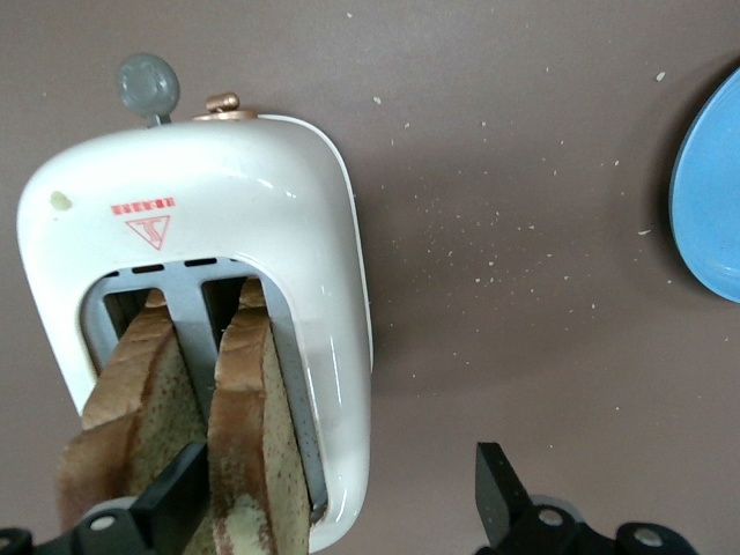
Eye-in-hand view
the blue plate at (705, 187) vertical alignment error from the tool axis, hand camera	up: 11.7 cm
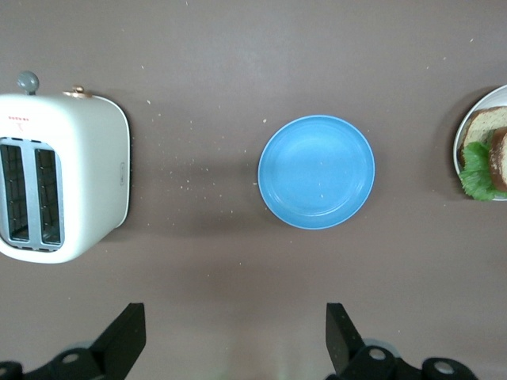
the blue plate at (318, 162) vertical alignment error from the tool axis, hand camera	up: 8.3 cm
